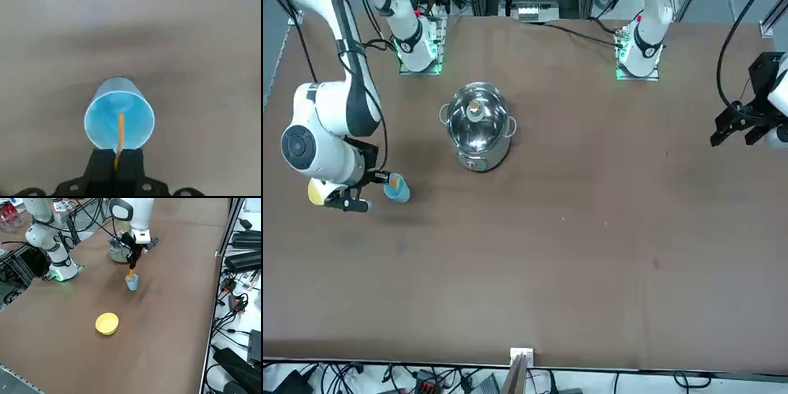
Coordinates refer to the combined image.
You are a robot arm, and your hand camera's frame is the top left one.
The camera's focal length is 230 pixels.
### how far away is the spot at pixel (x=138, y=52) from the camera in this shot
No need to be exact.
0.30 m

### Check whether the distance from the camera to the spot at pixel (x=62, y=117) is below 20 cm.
no

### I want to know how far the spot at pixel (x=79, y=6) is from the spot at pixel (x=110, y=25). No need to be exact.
0.04 m

